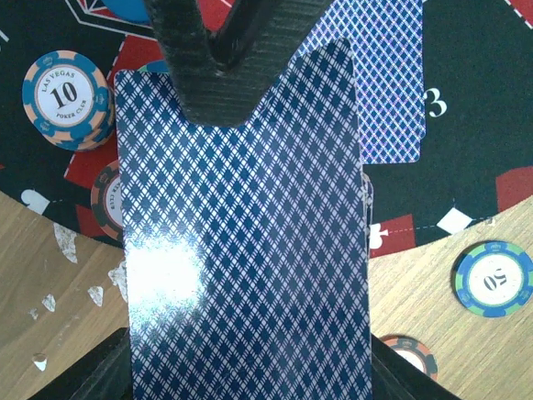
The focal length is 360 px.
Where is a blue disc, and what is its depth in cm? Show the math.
Location: (493, 282)
Opposite edges: (493, 241), (493, 316)
Span in the image = 316 - 241 = 75 px
Physical span ≈ 3.9 cm
Depth = focal length · physical span / span in the image = 360 · 3.9 / 75 = 18.7 cm
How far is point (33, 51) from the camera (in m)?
0.178
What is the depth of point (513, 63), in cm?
16.8
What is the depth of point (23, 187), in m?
0.186
